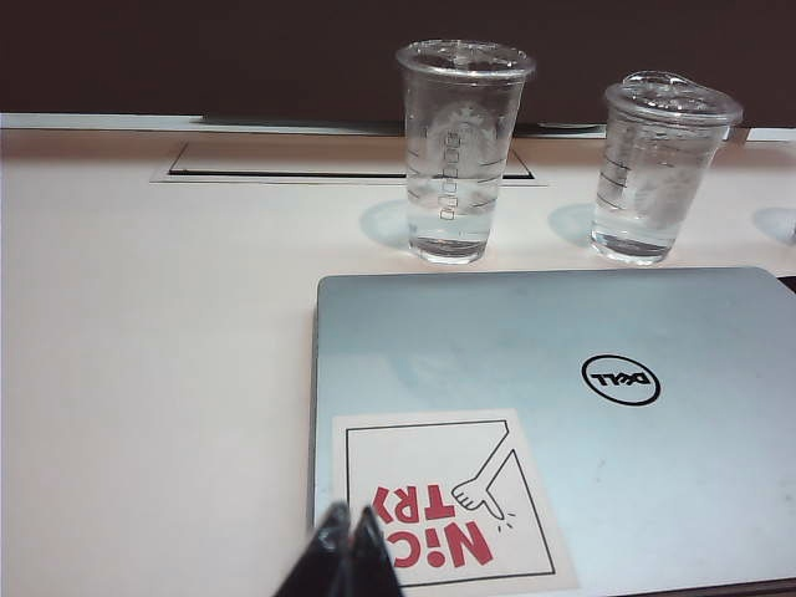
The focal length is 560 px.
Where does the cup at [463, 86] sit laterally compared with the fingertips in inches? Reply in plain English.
1.6 inches to the right, more or less.
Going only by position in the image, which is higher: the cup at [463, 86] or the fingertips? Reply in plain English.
In the image, the cup at [463, 86] appears higher than the fingertips.
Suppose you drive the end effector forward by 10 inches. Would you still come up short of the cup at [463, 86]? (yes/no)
yes
